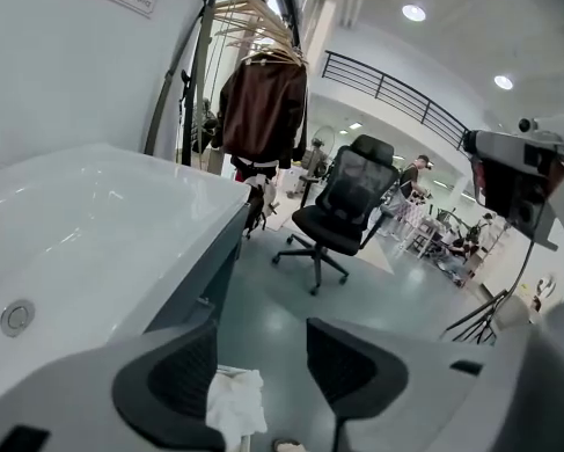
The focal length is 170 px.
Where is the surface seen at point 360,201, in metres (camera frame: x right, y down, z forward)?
(0.653, -0.209, 1.403)

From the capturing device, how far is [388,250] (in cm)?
254.2

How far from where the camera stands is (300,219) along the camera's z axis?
1.214 metres

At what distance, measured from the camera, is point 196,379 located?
60mm

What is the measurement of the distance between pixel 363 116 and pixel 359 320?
5.362m

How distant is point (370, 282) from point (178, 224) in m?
1.857

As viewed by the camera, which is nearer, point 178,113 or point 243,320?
point 178,113

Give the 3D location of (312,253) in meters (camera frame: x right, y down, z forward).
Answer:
(0.248, 0.221, 1.416)

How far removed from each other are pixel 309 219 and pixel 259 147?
1.938 ft

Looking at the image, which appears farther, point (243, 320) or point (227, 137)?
point (227, 137)

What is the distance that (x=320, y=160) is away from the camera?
3.721m

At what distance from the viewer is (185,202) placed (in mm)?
211

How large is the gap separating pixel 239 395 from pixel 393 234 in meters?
3.686

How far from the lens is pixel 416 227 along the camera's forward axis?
272.5 centimetres

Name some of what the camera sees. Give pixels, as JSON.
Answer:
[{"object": "ceiling lamps", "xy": [415, 13]}]

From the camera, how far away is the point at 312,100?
4.397 meters

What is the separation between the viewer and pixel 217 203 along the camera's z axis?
0.234 metres

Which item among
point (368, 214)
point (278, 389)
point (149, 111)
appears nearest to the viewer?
point (149, 111)
